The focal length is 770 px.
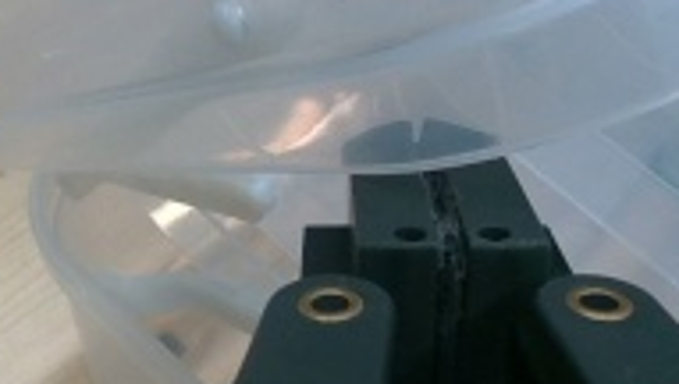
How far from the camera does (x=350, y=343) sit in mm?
72

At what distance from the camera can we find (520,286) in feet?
0.276

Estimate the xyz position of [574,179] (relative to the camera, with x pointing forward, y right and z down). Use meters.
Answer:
(0.368, 0.113, -0.006)

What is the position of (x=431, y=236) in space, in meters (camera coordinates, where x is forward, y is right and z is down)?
(0.088, 0.011, 0.005)

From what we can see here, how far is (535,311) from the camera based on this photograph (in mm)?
77

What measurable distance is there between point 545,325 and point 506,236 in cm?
1.5

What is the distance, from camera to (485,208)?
0.092 meters

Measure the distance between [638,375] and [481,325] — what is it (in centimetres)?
2.2

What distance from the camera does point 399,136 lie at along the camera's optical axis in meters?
0.104

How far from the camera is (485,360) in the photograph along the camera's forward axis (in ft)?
0.282

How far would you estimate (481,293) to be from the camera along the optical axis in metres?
0.084

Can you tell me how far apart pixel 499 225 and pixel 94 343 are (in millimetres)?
223

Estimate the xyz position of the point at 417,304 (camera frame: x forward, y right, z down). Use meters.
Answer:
(0.086, 0.009, 0.013)

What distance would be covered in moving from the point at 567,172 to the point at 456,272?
29.8cm

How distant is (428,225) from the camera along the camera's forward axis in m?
0.090

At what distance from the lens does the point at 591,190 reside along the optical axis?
36.5 cm
